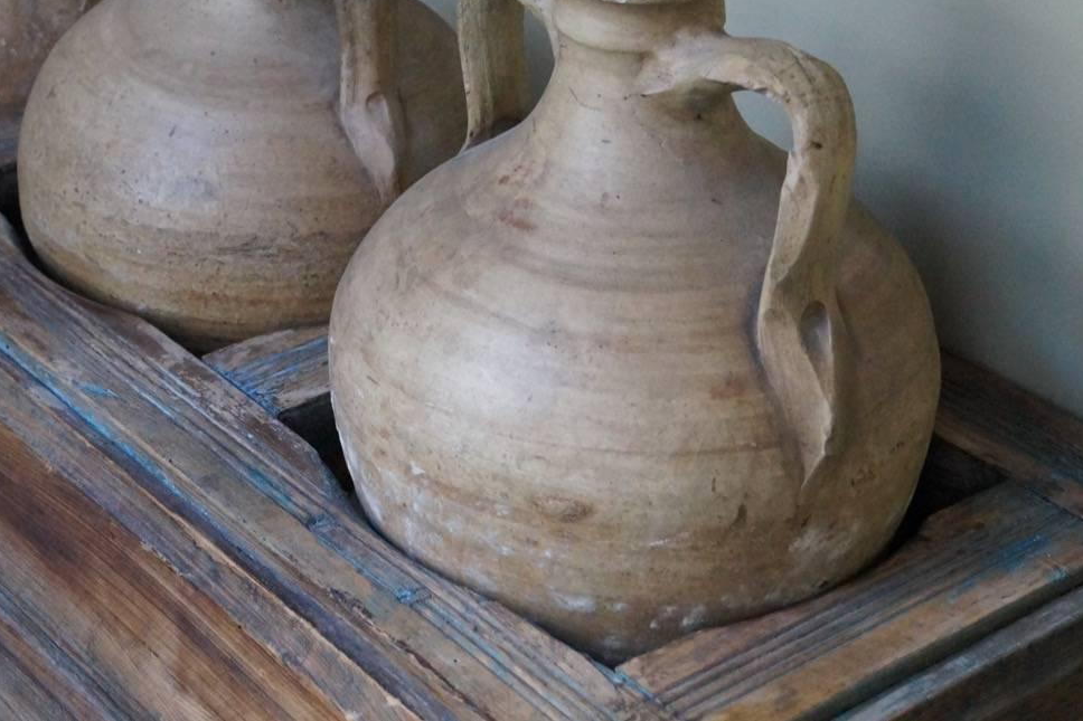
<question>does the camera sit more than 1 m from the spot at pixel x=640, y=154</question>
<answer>Yes</answer>
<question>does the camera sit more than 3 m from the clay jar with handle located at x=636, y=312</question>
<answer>No</answer>
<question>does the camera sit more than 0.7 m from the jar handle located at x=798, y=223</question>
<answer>Yes</answer>
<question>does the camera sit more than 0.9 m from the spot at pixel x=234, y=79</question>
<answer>Yes</answer>
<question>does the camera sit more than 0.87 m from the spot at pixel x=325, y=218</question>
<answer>Yes</answer>
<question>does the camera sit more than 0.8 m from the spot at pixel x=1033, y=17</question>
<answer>Yes</answer>
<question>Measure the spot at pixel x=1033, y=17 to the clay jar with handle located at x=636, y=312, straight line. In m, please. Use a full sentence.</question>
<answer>The estimated distance from the clay jar with handle located at x=636, y=312 to the spot at pixel x=1033, y=17 is 0.3 m.</answer>
